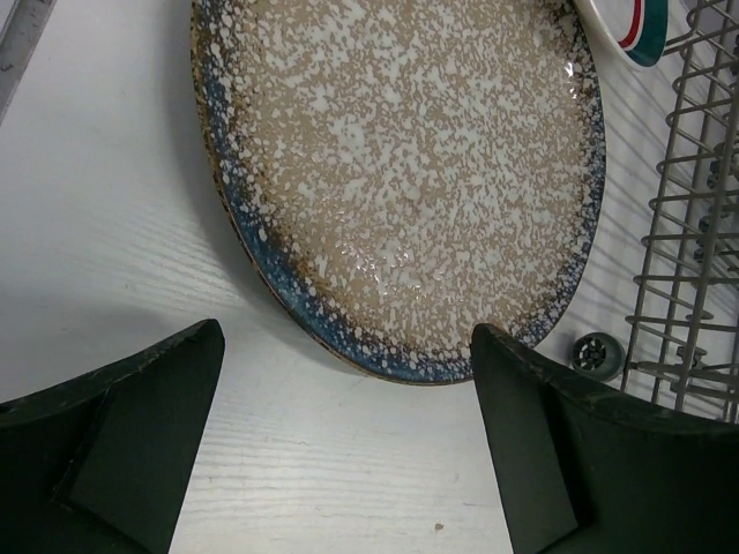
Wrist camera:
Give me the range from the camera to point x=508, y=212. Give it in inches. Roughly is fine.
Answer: 11
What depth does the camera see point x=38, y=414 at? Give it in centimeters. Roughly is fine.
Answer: 7
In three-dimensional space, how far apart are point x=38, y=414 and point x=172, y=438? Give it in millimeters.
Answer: 44
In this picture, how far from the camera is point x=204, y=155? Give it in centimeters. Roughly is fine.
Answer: 18
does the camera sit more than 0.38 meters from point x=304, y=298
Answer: No.
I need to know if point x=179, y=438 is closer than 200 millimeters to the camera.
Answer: Yes.
